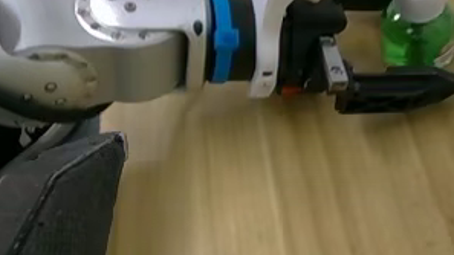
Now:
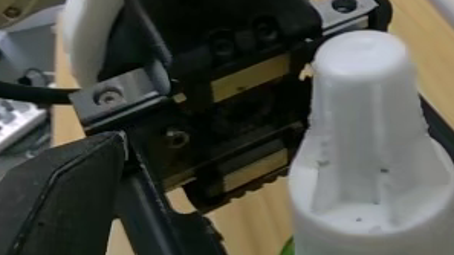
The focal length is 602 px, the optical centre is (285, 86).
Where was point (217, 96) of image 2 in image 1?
moved
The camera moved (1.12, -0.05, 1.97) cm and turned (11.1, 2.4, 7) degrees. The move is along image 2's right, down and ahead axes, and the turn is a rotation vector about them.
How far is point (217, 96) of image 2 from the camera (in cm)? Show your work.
Match in image 1: it moved, so can't triangulate
Depth by eye ≈ 13.5 cm
